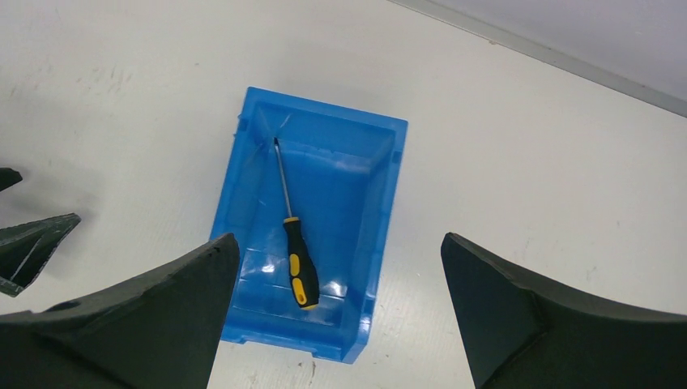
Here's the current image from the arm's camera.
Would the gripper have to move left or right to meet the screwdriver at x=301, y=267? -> Left.
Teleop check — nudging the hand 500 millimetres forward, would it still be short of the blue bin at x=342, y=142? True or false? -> False.
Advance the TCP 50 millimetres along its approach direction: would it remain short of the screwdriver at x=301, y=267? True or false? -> True.
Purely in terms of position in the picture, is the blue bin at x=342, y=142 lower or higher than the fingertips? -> Higher.
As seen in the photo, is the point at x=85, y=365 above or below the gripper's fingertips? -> Below.
